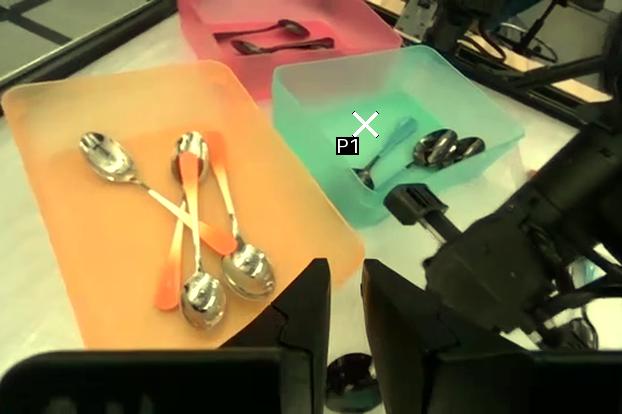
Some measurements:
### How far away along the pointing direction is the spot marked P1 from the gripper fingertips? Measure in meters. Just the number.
0.380

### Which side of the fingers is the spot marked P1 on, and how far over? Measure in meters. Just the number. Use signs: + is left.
-0.057

